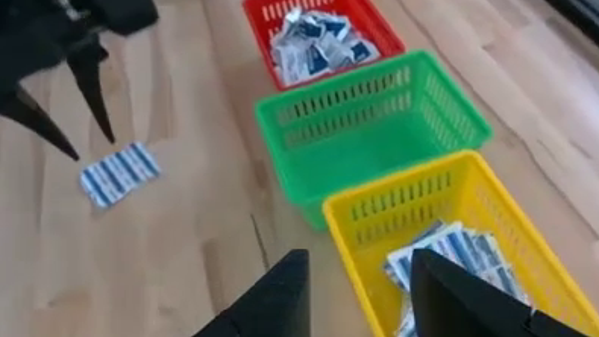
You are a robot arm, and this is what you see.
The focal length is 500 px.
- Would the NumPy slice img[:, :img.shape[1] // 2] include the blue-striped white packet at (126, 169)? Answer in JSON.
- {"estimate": "yes"}
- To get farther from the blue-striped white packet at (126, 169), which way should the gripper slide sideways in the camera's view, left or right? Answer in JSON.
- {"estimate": "right"}
